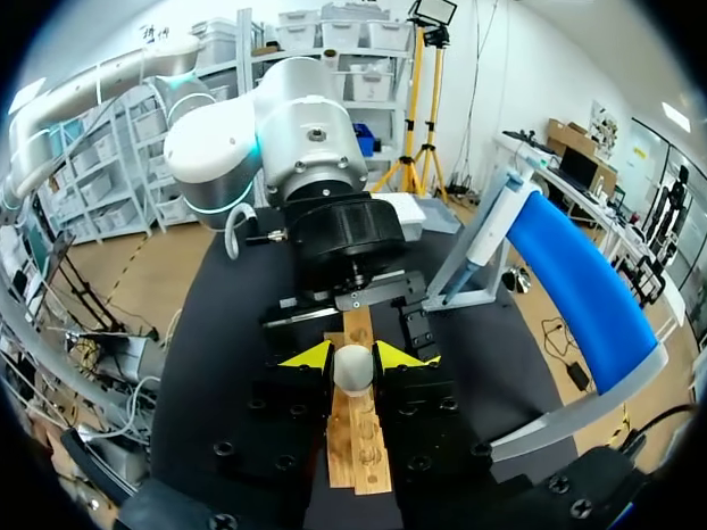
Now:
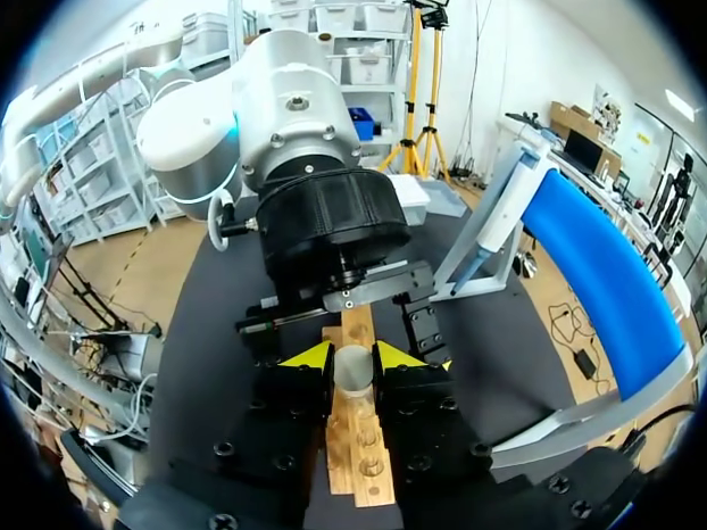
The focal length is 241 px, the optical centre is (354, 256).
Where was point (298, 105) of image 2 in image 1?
[317, 136]
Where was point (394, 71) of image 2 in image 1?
[396, 88]
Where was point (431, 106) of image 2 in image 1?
[430, 124]
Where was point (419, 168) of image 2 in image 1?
[417, 185]
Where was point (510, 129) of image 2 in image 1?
[507, 146]
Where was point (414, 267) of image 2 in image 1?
[409, 276]
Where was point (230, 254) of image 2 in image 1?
[238, 261]
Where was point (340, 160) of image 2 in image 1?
[350, 185]
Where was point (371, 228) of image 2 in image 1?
[378, 243]
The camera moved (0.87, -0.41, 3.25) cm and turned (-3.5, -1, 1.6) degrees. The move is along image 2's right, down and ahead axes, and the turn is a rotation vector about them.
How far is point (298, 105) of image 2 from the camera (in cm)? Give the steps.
Match in image 1: (317, 136)
Lens distortion: too large to triangulate
Depth by eye ~ 13.7 cm
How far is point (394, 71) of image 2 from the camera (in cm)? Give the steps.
Match in image 1: (396, 88)
Lens distortion: too large to triangulate
Depth by eye ~ 156.8 cm
